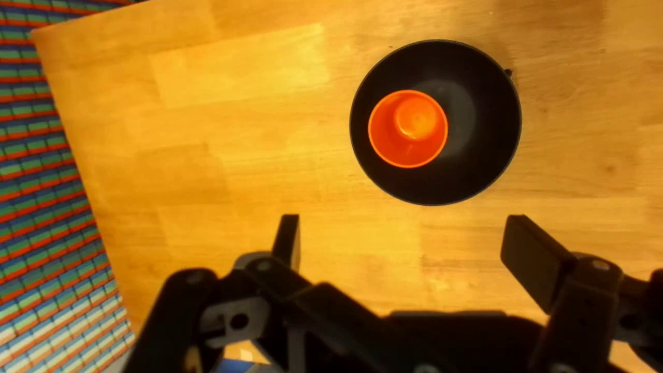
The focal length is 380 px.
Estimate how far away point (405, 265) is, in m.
0.531
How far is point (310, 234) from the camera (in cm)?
56.0
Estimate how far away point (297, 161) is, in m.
0.527
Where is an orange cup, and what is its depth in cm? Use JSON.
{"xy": [408, 129], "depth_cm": 46.1}
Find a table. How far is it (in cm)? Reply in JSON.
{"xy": [222, 170], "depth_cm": 57.0}
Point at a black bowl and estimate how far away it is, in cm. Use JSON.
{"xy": [481, 151], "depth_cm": 42.9}
